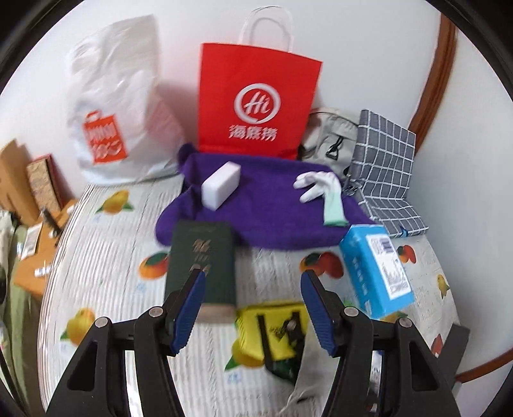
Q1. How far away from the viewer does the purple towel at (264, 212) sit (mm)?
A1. 356

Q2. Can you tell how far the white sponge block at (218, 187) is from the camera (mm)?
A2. 313

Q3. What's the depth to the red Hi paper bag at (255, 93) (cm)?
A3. 31.0

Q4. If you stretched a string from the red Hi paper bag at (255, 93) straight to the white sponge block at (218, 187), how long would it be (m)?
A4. 0.194

